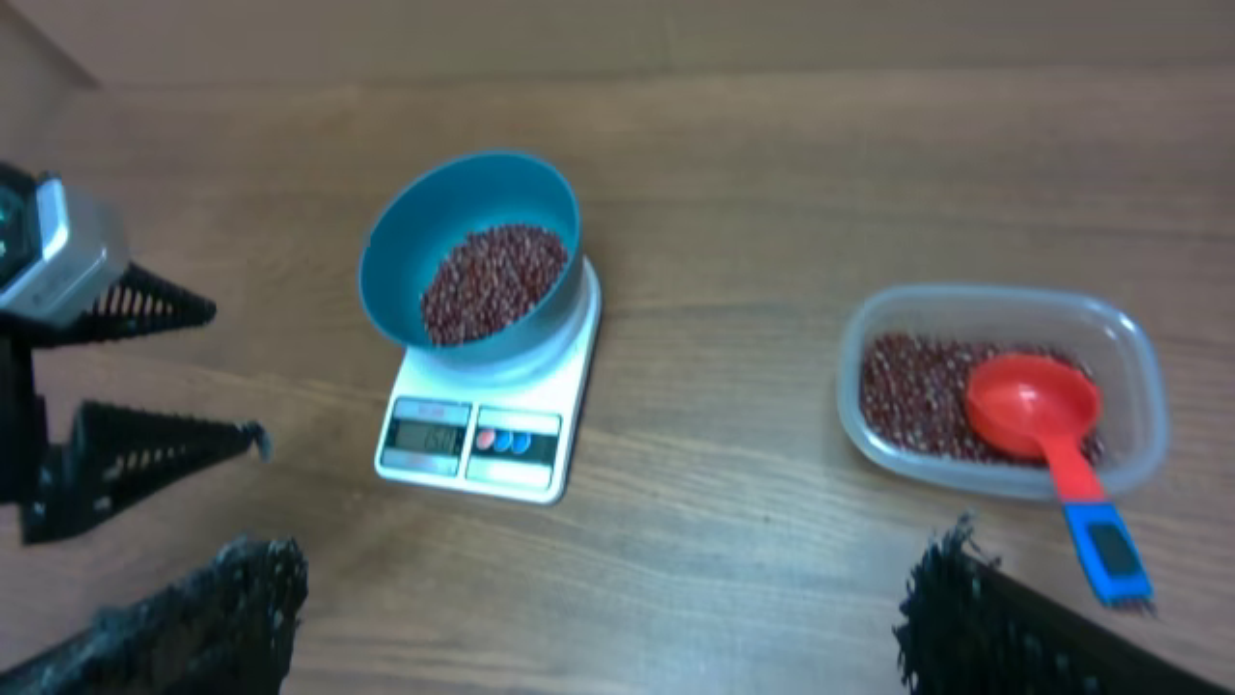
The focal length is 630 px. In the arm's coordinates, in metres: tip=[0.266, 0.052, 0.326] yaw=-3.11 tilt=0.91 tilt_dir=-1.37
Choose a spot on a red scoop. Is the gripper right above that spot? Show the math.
Red scoop: at (1031, 398)
Where the gripper would land: (724, 639)
Error right in the image ≈ 0.191 m
Error up in the image ≈ 0.127 m
Image right, in the arm's axes = (cos(yaw), sin(yaw)) = (cos(-3.11), sin(-3.11)) = (-1.000, -0.032)
Image up, in the arm's axes = (-sin(yaw), cos(yaw)) = (0.032, -1.000)
Move = error right × image right + error up × image up = 0.191 × (-1.000, -0.032) + 0.127 × (0.032, -1.000) = (-0.187, -0.133) m
Goal = tip + move = (0.266, 0.052) + (-0.187, -0.133) = (0.079, -0.081) m
Length of the move = √((-0.187)² + (-0.133)²) = 0.229 m
Lined up (within 0.02 m)? 0.229 ≥ 0.02, so no
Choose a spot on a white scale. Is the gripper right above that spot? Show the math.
White scale: at (477, 433)
Where the gripper would land: (724, 639)
Error right in the image ≈ -0.172 m
Error up in the image ≈ 0.139 m
Image right, in the arm's axes = (cos(yaw), sin(yaw)) = (cos(-3.11), sin(-3.11)) = (-1.000, -0.032)
Image up, in the arm's axes = (-sin(yaw), cos(yaw)) = (0.032, -1.000)
Move = error right × image right + error up × image up = -0.172 × (-1.000, -0.032) + 0.139 × (0.032, -1.000) = (0.176, -0.133) m
Goal = tip + move = (0.266, 0.052) + (0.176, -0.133) = (0.442, -0.081) m
Length of the move = √(0.176² + (-0.133)²) = 0.221 m
Lined up (within 0.02 m)? 0.221 ≥ 0.02, so no
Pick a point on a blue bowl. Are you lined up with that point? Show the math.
Blue bowl: at (491, 190)
Where the gripper would land: (724, 639)
Error right in the image ≈ -0.158 m
Error up in the image ≈ 0.322 m
Image right, in the arm's axes = (cos(yaw), sin(yaw)) = (cos(-3.11), sin(-3.11)) = (-1.000, -0.032)
Image up, in the arm's axes = (-sin(yaw), cos(yaw)) = (0.032, -1.000)
Move = error right × image right + error up × image up = -0.158 × (-1.000, -0.032) + 0.322 × (0.032, -1.000) = (0.168, -0.317) m
Goal = tip + move = (0.266, 0.052) + (0.168, -0.317) = (0.434, -0.265) m
Length of the move = √(0.168² + (-0.317)²) = 0.359 m
Lined up (within 0.02 m)? 0.359 ≥ 0.02, so no
